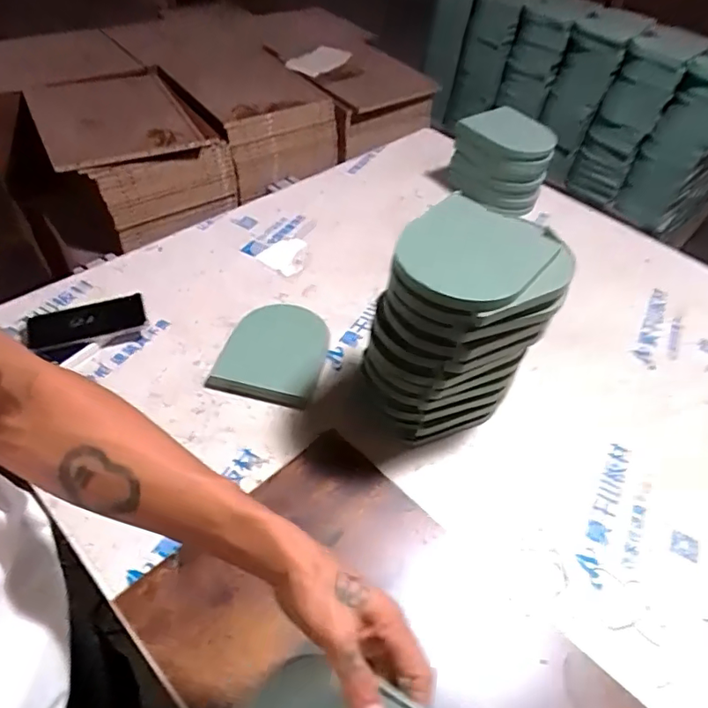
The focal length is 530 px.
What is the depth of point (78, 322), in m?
0.766
